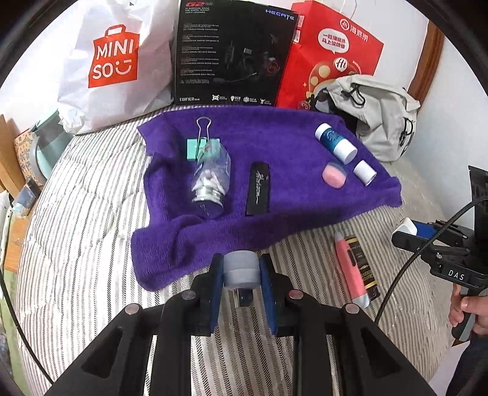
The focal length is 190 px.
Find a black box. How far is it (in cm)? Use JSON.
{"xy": [231, 51], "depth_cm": 24.6}
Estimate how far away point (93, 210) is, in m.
0.169
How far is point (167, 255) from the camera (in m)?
0.123
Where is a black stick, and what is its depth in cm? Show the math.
Position in the image: (259, 189)
Endpoints: (248, 188), (269, 190)
Span in pixels = √((269 − 248)² + (190 − 188)²) = 21 px
Real span ≈ 2.3 cm
Depth = focal length × real span ÷ span in pixels = 190 × 2.3 ÷ 21 = 20.8 cm
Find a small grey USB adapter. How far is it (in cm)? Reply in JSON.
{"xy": [241, 269], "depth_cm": 10.6}
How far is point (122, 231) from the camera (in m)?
0.163
